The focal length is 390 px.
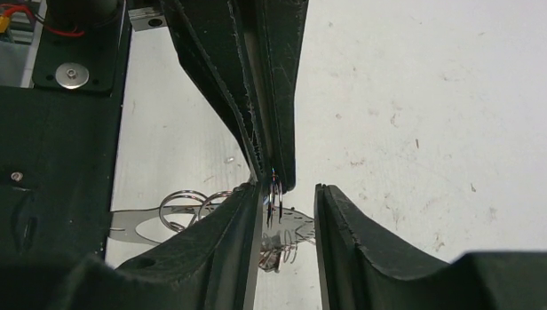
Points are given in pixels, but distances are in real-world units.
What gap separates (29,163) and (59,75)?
9.0 cm

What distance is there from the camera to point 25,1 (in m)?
0.398

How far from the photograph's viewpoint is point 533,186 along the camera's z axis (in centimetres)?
50.8

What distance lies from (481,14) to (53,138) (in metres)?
0.635

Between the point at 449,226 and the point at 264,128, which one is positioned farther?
the point at 449,226

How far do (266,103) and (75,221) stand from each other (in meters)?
0.277

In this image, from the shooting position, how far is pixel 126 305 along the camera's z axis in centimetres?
4.3

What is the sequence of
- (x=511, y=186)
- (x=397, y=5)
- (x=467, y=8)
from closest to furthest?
(x=511, y=186), (x=397, y=5), (x=467, y=8)

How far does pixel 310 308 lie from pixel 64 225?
9.28 inches

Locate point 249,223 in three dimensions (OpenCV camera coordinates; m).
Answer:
(-0.007, 0.021, 0.122)

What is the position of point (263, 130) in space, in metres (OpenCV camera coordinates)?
(-0.004, -0.009, 0.146)

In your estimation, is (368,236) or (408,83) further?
(408,83)

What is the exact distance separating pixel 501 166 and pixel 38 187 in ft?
1.765

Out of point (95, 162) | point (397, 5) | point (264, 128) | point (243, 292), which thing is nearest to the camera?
point (243, 292)

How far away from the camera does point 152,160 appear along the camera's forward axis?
385mm

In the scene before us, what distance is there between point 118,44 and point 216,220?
0.366 meters

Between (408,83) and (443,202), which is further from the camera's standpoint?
(408,83)

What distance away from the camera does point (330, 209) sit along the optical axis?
11.3 centimetres

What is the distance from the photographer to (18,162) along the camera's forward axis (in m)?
0.349

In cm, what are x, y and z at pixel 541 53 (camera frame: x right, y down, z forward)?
(45.3, -17.1, 61.7)

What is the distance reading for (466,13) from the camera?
0.596m

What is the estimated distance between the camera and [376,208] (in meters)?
0.433

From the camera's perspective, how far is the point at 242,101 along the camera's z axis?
0.445 ft
